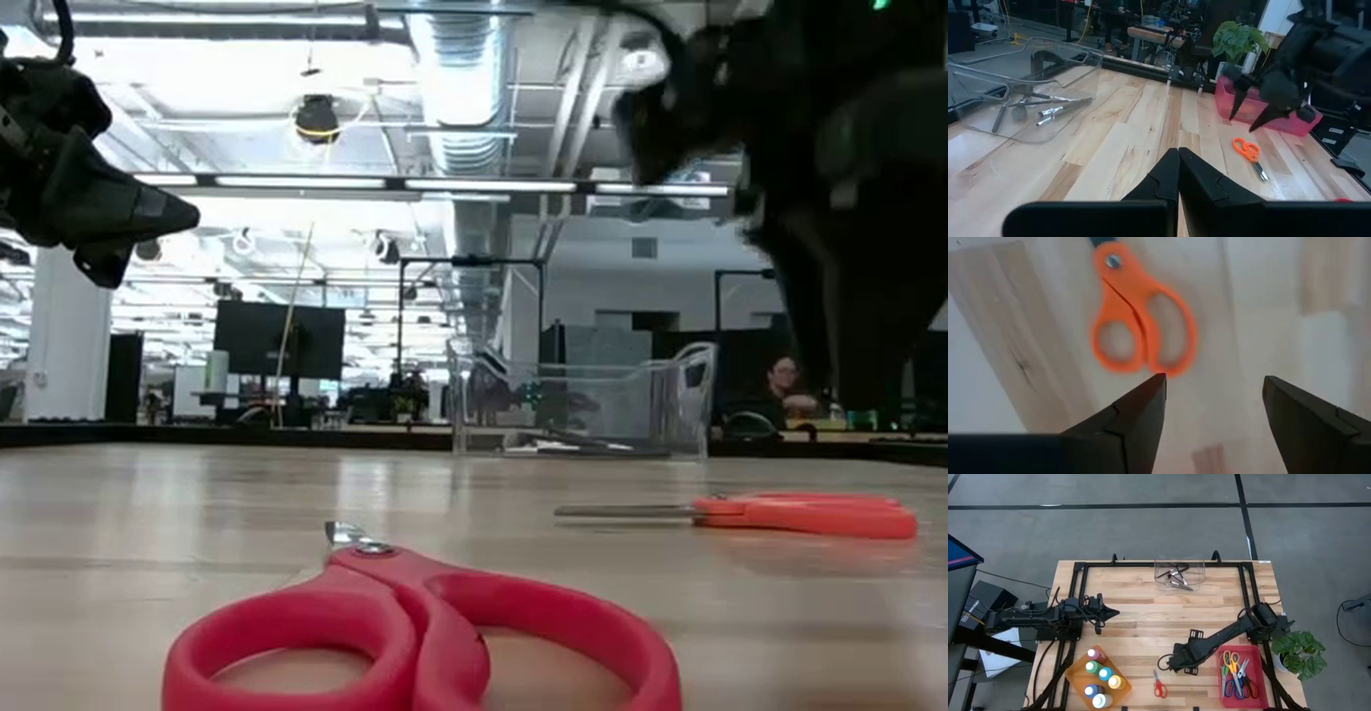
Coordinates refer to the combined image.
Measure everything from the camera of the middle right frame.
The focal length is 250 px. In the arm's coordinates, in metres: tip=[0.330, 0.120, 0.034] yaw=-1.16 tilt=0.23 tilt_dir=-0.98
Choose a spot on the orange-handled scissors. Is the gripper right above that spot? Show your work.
Orange-handled scissors: at (1142, 329)
Where the gripper would land: (1193, 352)
Error right in the image ~ -0.030 m
Error up in the image ~ 0.017 m
Image right, in the arm's axes = (cos(yaw), sin(yaw)) = (cos(-1.16), sin(-1.16)) = (0.399, -0.917)
Image up, in the arm's axes = (-sin(yaw), cos(yaw)) = (0.917, 0.399)
Move = error right * image right + error up * image up = -0.030 * (0.399, -0.917) + 0.017 * (0.917, 0.399) = (0.004, 0.034) m
Target = tip + move = (0.330, 0.120) + (0.004, 0.034) = (0.334, 0.154) m
Length of the move = sqrt(0.004**2 + 0.034**2) = 0.034 m
Lined up (within 0.02 m)? 0.034 >= 0.02, so no
